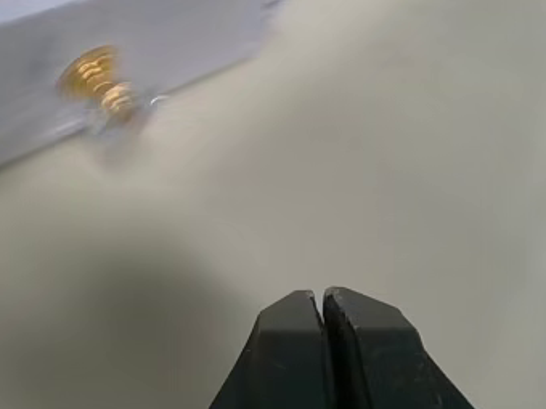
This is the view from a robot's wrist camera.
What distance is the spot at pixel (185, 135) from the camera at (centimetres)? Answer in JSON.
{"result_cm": 18.2}
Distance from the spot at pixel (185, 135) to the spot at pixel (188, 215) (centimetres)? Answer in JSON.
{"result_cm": 2.7}
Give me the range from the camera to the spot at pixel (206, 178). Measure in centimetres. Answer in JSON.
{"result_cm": 17.7}
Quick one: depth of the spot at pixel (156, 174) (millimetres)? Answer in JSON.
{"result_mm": 170}
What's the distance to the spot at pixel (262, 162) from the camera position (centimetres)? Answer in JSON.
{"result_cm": 19.0}
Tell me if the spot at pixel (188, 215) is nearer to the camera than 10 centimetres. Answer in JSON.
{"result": false}
